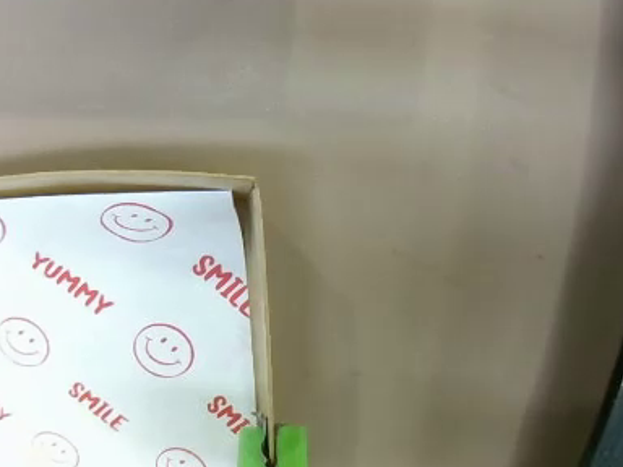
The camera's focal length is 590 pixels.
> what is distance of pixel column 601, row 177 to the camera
14.4 centimeters
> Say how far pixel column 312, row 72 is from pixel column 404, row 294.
6.3 centimeters
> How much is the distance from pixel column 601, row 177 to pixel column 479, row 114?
3.8 centimeters
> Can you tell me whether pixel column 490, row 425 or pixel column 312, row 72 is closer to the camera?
pixel column 312, row 72
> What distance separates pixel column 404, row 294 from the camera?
15.6 centimeters
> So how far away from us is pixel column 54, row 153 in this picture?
15.1 centimeters
